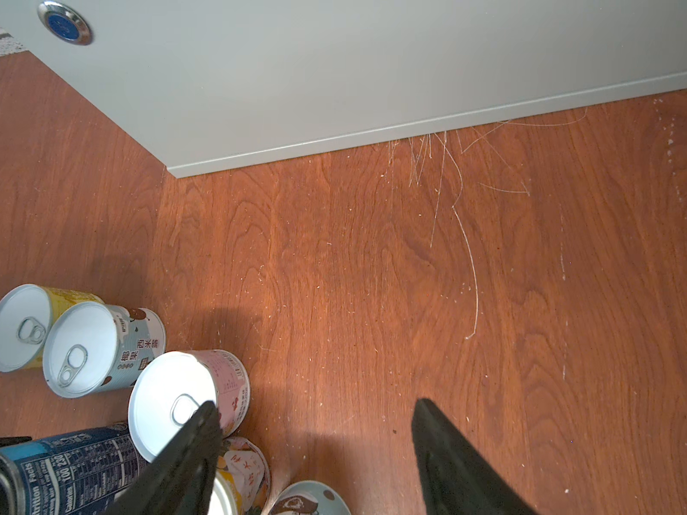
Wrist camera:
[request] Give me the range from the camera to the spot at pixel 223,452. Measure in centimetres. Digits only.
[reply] 22.2
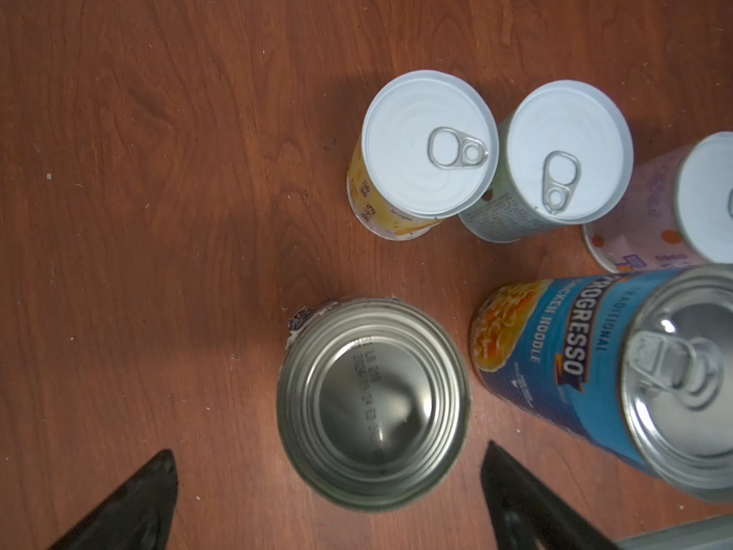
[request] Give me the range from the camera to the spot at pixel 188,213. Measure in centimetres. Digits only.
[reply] 20.2
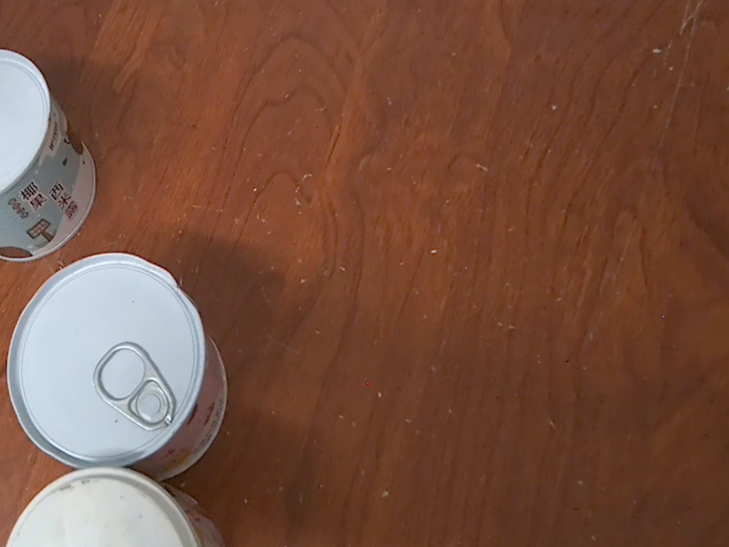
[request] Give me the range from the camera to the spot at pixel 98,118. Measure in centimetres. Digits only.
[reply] 29.8
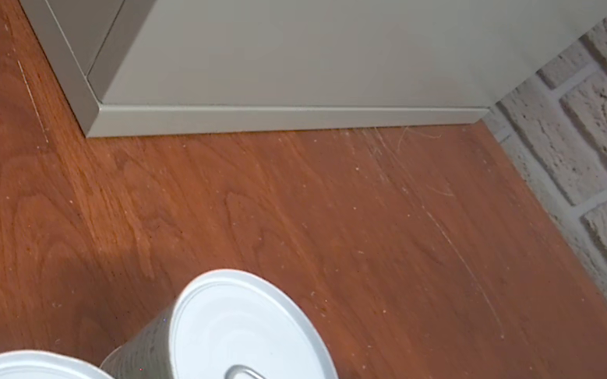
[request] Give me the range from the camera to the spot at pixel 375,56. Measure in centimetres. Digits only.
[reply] 41.7
